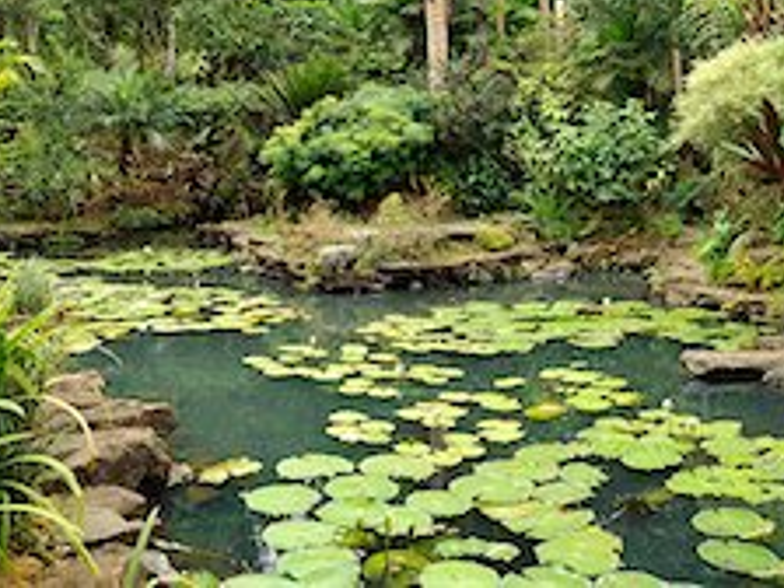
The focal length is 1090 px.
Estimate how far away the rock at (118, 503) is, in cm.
442.6
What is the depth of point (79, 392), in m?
5.883
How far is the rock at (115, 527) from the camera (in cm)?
403.1
